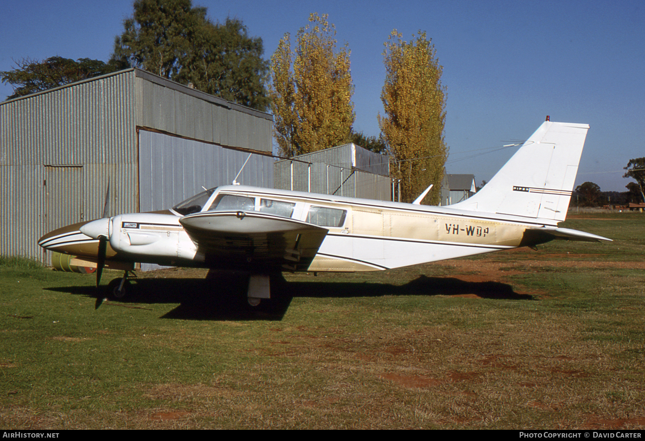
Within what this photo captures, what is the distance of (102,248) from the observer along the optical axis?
8.40 m

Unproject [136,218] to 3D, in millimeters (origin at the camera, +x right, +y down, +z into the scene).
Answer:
(-3397, -43, 8461)

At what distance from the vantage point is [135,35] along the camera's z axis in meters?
36.9

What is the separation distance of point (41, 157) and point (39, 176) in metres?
0.59

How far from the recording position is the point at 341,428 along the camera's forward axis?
150 inches

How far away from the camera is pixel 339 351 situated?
245 inches

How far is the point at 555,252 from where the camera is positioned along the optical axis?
19500mm

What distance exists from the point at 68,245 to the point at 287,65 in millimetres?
30366

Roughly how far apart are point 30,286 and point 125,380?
664 cm

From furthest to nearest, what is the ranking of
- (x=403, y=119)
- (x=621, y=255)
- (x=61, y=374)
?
(x=403, y=119)
(x=621, y=255)
(x=61, y=374)

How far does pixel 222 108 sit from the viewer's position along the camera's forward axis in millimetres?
17641

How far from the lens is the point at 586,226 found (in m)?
36.1

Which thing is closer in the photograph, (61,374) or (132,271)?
(61,374)

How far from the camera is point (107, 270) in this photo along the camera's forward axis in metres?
13.3

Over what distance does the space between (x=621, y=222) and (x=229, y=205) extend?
44.1m

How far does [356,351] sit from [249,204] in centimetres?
378

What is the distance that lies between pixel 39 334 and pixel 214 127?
1161 centimetres

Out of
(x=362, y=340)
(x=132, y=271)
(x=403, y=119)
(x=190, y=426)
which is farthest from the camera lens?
(x=403, y=119)

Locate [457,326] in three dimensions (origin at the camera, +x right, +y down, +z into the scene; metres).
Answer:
(2.20, 1.73, 7.51)

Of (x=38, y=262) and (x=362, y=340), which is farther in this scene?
(x=38, y=262)

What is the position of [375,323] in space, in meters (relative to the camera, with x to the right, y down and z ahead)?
(0.89, 1.74, 7.79)

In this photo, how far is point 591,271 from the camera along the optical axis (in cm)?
1381

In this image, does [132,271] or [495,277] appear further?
[495,277]
